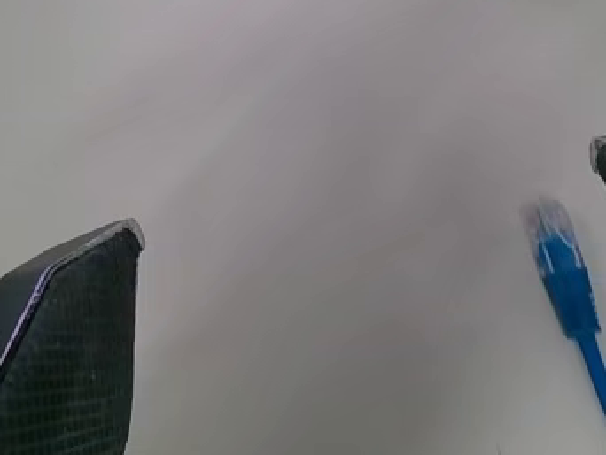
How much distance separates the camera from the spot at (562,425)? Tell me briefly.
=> Estimated at 20.3cm.
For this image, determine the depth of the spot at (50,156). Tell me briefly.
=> 21.9cm or so.
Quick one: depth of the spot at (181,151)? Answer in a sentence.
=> It's 22.3cm away.
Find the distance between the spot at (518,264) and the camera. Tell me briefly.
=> Approximately 21.6cm.
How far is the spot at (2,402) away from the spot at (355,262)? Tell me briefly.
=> roughly 15.5cm
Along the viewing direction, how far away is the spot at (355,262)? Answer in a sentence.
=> Its depth is about 21.4cm.
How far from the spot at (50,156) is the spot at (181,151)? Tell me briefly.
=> 4.1cm or so.
